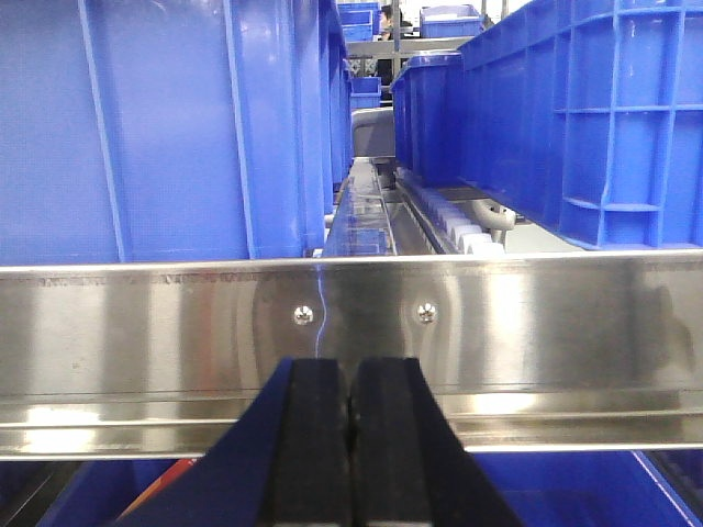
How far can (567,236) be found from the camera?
334mm

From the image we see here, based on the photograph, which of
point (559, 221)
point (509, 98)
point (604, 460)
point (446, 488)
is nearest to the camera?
point (446, 488)

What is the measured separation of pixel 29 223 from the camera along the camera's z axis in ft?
0.938

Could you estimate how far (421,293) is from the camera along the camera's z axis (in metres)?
0.257

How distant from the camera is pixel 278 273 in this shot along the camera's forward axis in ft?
0.846

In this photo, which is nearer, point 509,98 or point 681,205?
point 681,205

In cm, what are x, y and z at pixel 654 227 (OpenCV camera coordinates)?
(16.8, -0.6, 29.2)

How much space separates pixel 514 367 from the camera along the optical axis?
0.863 ft

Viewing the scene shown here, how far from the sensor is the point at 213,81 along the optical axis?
0.857 ft

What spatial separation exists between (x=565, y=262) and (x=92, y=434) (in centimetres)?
24.4

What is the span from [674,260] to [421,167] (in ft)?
1.623

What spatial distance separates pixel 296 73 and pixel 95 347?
0.560ft

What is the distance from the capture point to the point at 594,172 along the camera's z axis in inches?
12.28

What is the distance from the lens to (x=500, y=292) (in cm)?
25.7

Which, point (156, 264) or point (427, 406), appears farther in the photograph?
point (156, 264)

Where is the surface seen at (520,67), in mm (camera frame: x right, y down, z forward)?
(142, -135, 428)

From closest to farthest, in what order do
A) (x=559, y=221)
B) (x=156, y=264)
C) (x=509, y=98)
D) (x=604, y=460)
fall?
(x=156, y=264)
(x=559, y=221)
(x=509, y=98)
(x=604, y=460)

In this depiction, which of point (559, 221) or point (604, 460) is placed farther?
point (604, 460)

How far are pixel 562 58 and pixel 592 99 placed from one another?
0.043 meters

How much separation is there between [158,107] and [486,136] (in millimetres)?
374

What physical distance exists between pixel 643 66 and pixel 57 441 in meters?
0.353

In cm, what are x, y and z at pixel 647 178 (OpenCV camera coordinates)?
(16.7, -3.3, 29.6)

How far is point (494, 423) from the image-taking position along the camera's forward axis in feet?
0.871
